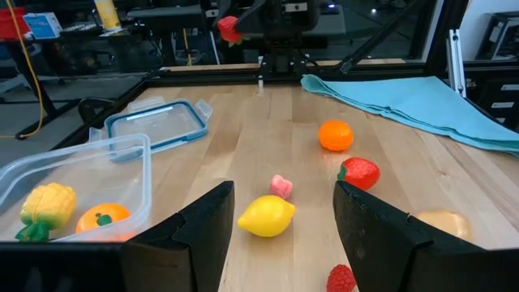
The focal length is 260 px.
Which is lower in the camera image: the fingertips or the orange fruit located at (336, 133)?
the fingertips
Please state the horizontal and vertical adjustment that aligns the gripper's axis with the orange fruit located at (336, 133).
10.2 cm to the right; 5.9 cm down
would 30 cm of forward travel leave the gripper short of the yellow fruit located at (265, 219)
nope
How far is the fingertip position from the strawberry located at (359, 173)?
around 23.1 cm
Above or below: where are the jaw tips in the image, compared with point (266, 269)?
above
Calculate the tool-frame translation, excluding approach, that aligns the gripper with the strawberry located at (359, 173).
10.6 cm to the right; 7.9 cm down
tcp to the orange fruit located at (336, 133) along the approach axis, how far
around 28.9 cm
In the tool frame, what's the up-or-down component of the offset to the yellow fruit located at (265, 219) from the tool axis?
10.5 cm down
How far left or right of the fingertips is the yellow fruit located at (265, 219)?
0.7 cm to the left
